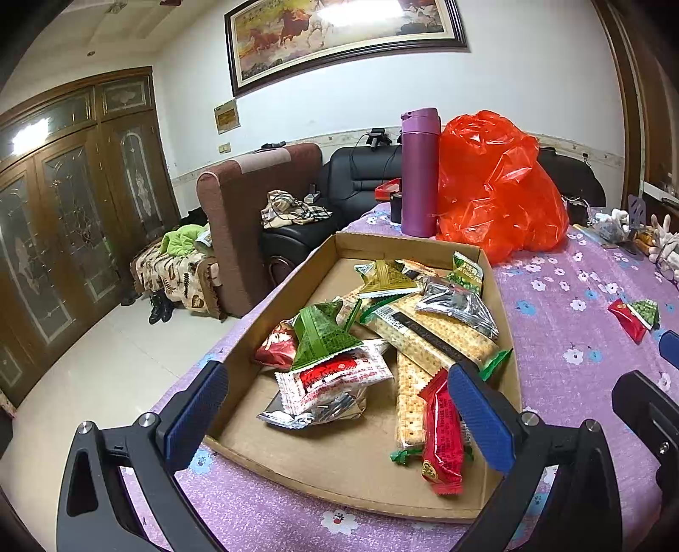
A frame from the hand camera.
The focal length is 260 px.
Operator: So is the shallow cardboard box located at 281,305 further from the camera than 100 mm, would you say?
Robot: yes
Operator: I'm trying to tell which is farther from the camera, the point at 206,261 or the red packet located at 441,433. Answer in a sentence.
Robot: Out of the point at 206,261 and the red packet located at 441,433, the one further from the camera is the point at 206,261.
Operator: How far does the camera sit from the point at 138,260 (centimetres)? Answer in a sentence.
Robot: The distance from the camera to the point at 138,260 is 184 cm.
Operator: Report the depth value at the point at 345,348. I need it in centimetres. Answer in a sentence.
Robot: Measured from the camera, the point at 345,348 is 17 cm away.
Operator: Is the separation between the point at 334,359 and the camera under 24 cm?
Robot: yes
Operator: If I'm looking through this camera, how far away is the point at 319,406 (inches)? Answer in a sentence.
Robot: Measured from the camera, the point at 319,406 is 6 in away.
